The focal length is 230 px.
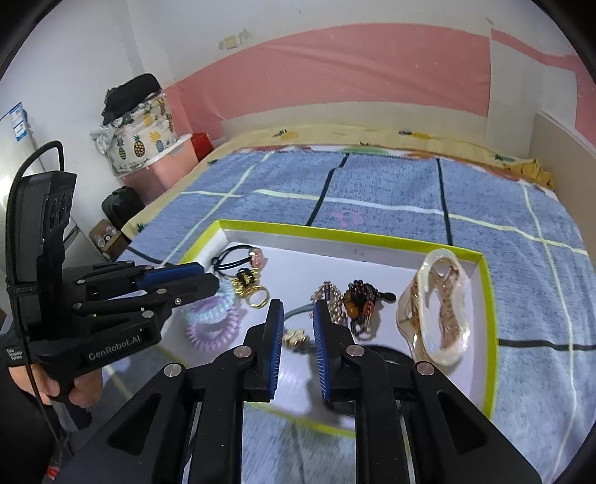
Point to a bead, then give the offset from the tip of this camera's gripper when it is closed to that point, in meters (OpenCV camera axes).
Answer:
(238,260), offset (-0.062, -0.025, 0.106)

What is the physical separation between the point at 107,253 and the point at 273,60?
1548 mm

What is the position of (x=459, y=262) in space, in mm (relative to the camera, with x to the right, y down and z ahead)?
(143, 11, 164)

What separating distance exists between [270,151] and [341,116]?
0.936 metres

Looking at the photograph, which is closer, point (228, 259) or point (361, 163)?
point (228, 259)

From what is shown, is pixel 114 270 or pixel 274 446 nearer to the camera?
pixel 274 446

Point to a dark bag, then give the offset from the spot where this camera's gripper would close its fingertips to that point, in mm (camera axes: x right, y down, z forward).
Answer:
(121, 205), offset (-1083, -312, 964)

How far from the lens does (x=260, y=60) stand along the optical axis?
39.89 inches

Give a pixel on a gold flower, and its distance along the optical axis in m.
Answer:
[295, 338], 0.159 m

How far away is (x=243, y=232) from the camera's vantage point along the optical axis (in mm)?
248

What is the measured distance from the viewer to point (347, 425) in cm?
11.6

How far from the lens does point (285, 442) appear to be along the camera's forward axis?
114mm

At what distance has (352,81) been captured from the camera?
94.3cm

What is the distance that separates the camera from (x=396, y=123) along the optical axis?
101.6 centimetres

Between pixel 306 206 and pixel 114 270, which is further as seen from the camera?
pixel 306 206

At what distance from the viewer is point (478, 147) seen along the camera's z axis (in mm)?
831

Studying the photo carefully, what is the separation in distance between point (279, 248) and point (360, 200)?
12.0cm

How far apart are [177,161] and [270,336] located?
4.675 ft

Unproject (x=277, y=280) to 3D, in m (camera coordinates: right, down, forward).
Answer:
(-0.018, 0.028, 0.214)

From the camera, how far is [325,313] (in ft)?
0.355
